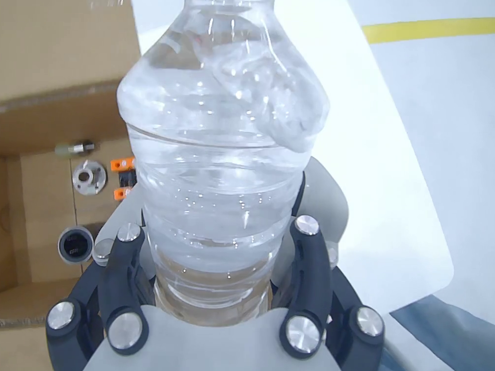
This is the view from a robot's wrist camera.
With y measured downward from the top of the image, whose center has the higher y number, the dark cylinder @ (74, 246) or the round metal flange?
The dark cylinder
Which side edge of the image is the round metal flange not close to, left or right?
Right
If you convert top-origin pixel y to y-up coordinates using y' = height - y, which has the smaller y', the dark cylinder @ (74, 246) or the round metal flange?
The dark cylinder
